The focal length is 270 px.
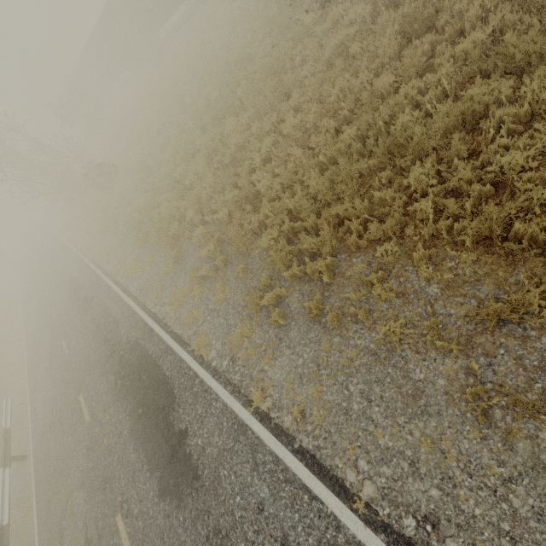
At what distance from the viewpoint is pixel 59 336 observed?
14000mm

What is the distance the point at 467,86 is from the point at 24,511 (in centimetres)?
1812

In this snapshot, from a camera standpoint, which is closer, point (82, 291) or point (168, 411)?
point (168, 411)

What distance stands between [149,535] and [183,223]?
8194mm

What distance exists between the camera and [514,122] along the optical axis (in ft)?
14.0

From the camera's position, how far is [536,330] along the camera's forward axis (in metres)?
3.20

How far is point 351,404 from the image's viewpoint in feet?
13.7

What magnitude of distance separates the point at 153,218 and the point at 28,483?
1123 centimetres

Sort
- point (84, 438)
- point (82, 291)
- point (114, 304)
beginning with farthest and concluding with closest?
point (82, 291) → point (114, 304) → point (84, 438)

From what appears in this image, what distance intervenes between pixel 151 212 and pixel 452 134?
11.2 m

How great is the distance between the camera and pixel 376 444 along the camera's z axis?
148 inches

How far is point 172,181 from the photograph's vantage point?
39.5 ft

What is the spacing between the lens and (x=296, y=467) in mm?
4180

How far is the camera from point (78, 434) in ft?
28.7

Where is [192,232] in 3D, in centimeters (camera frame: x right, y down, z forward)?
(-284, -143, 961)

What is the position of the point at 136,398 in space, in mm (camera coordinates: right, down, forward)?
(-3760, 3455, 7496)

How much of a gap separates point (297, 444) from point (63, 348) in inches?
525

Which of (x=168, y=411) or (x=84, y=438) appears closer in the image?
(x=168, y=411)

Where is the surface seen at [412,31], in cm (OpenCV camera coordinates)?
(322, -558, 630)

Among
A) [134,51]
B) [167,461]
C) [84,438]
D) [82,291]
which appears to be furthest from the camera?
[134,51]

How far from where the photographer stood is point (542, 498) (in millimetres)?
2719

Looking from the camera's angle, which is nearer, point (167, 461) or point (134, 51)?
point (167, 461)
